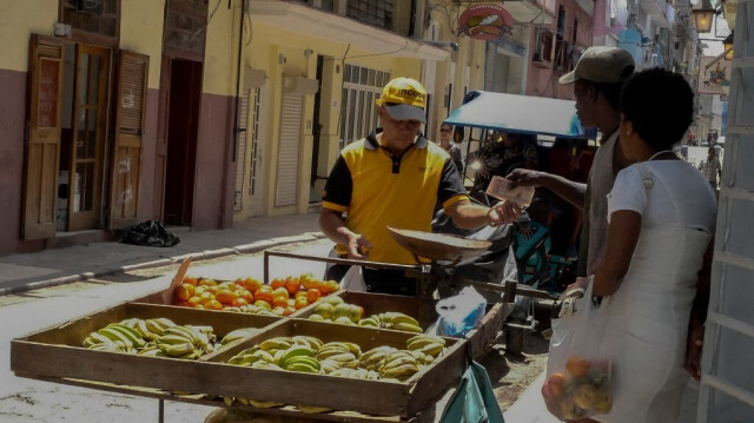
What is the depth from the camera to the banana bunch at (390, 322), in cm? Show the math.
Opposite edges: (358, 321), (423, 330)
Real size across the line of sight: about 26.1 cm
Size in pixels = sqrt((423 - 358)^2 + (330 - 321)^2) = 66 px
Focal length: about 1130 px
Depth = focal length * real size / size in pixels = 1130 * 26.1 / 66 = 446.9 cm
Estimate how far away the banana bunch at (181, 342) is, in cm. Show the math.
Opposite edges: (155, 340), (213, 343)
Real size across the line of sight: about 20.2 cm
Size in pixels = sqrt((213 - 155)^2 + (343 - 340)^2) = 58 px
Depth = focal length * real size / size in pixels = 1130 * 20.2 / 58 = 393.6 cm
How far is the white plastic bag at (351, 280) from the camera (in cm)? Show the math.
Opposite edges: (340, 286), (366, 286)
Real size across the line of sight: about 12.8 cm
Size in pixels = 366 - 340 = 26 px
Depth = focal length * real size / size in pixels = 1130 * 12.8 / 26 = 556.3 cm
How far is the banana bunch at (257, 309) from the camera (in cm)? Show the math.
Opposite edges: (224, 306), (284, 313)
Real size across the line of sight: about 24.7 cm
Size in pixels = sqrt((284 - 224)^2 + (313 - 306)^2) = 60 px
Depth = focal length * real size / size in pixels = 1130 * 24.7 / 60 = 465.2 cm
